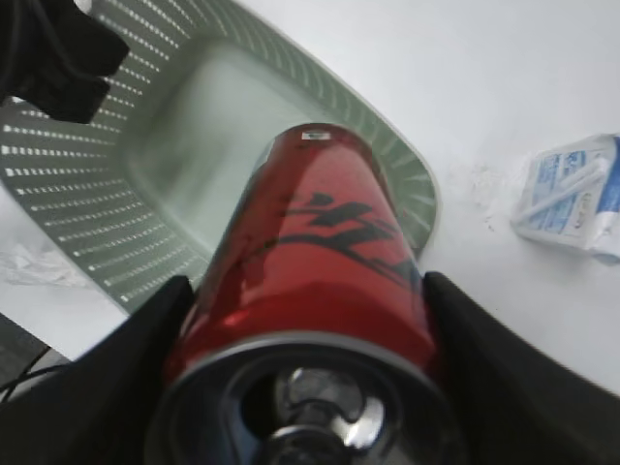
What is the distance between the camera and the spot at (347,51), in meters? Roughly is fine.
Around 0.38 m
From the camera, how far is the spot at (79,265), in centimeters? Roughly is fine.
Around 28 cm
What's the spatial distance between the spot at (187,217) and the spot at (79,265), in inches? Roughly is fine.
Around 4 in
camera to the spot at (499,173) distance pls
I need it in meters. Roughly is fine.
Around 0.36 m
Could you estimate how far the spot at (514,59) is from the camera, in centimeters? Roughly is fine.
Around 37 cm
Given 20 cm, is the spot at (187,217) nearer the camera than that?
No
